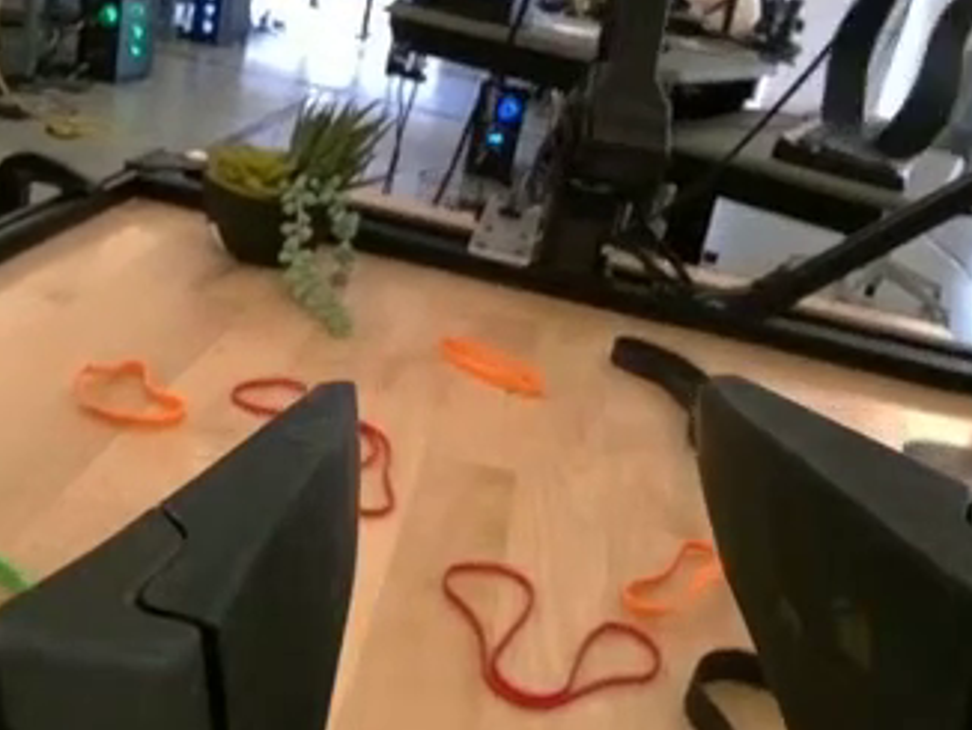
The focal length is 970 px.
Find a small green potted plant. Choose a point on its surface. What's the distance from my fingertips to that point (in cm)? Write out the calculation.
Where the fingertips would meet: at (523, 408), depth ≈ 11.0 cm
Small green potted plant: at (278, 195), depth ≈ 67.0 cm
Ahead = object depth - fingertip depth = 67.0 - 11.0 = 56.0 cm
Right of the fingertips ≈ -11.7 cm
Down from the fingertips ≈ -5.0 cm
Straight-line distance = sqrt(ahead^2 + right^2 + down^2) = sqrt(56.0^2 + (-11.7)^2 + (-5.0)^2) = 57.4 cm
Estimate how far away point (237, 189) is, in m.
0.672
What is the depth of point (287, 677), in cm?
7.4
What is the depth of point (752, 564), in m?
0.091
